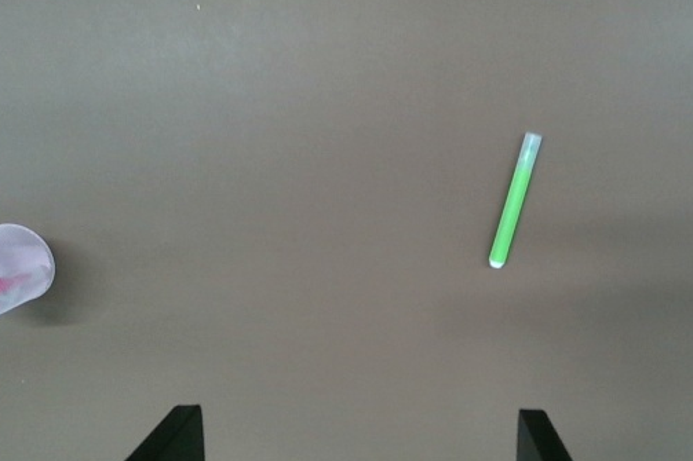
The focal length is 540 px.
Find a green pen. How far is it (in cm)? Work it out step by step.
Pixel: (515, 201)
Endpoints: (494, 267), (534, 134)
Size in pixels = √((534 - 494)² + (267 - 134)²) = 139 px
Real size ≈ 13.3 cm
Distance from the camera = focal length · real size / size in pixels = 540 · 13.3 / 139 = 51.7 cm
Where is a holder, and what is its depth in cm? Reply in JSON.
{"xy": [11, 263], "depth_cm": 49.3}
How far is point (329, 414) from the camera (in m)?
0.574
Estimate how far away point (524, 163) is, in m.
0.501
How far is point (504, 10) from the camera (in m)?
0.480
